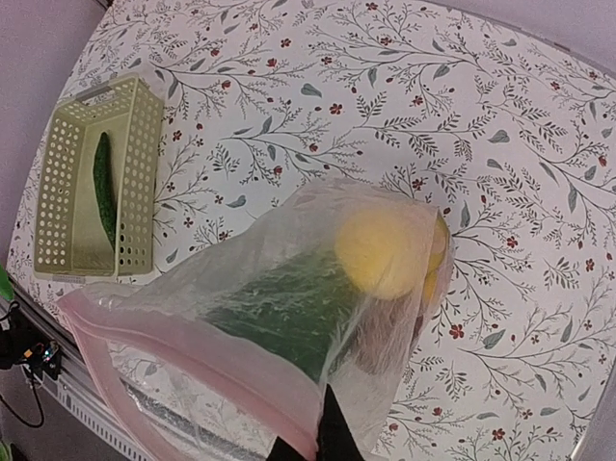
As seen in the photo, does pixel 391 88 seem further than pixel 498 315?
Yes

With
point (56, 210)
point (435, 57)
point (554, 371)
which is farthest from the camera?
point (56, 210)

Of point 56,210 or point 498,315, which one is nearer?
point 498,315

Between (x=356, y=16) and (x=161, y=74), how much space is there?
329mm

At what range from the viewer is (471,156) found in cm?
36.5

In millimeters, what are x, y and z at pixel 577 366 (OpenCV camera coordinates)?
(354, 179, 304)

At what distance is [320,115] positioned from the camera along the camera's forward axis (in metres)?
0.409

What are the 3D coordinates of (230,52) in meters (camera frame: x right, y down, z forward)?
(-0.120, -0.277, 0.450)

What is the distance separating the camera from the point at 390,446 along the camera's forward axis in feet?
1.125

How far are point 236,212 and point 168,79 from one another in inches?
10.61

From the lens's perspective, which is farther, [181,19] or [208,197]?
[181,19]

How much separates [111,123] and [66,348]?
1.350 ft

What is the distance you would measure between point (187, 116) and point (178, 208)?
0.140 meters

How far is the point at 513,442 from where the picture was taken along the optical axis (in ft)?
1.016

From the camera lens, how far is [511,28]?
0.369m

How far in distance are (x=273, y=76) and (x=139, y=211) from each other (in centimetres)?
26.3

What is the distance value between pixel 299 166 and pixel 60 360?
0.552 meters

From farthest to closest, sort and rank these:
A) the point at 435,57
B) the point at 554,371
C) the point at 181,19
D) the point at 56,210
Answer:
the point at 181,19, the point at 56,210, the point at 435,57, the point at 554,371

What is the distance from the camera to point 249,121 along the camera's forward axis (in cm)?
42.7

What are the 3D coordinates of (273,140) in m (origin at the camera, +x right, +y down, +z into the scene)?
(-0.045, -0.118, 0.417)

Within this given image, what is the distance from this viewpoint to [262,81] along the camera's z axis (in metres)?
0.432

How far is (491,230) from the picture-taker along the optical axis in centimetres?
35.1

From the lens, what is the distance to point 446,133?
374mm
